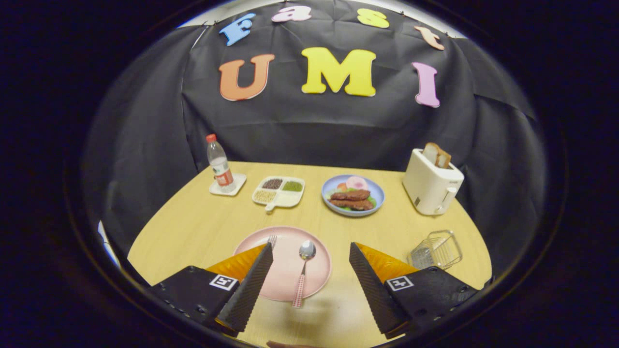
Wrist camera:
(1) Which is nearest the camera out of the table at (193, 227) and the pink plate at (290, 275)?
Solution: The pink plate
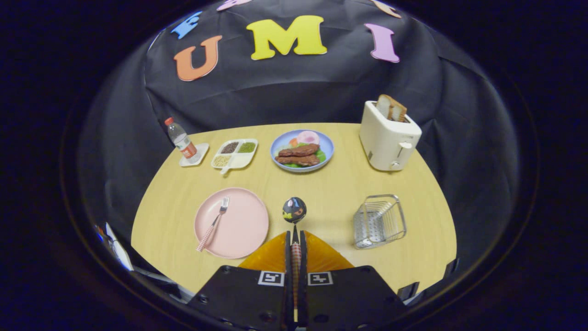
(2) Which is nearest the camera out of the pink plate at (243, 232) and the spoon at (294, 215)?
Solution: The spoon
